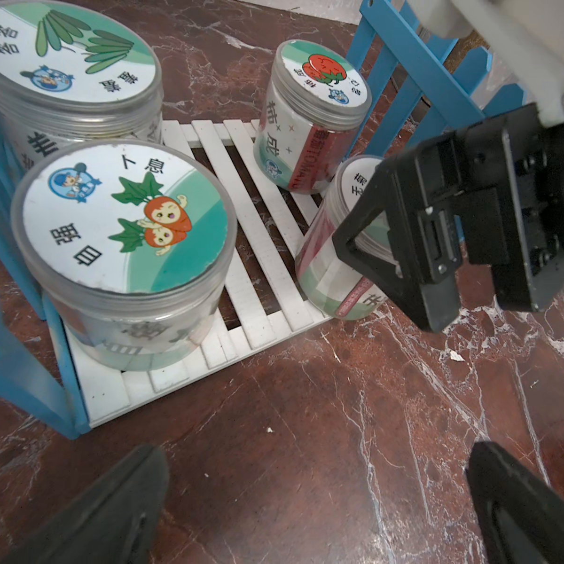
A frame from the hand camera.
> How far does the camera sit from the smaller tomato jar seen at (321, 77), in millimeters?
249 millimeters
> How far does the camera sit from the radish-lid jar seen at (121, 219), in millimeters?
132 millimeters
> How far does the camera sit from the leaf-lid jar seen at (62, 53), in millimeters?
161 millimeters
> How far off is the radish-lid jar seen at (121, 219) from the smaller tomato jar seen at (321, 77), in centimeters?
19.2 centimeters
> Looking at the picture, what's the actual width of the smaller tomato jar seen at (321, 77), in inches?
3.1 inches
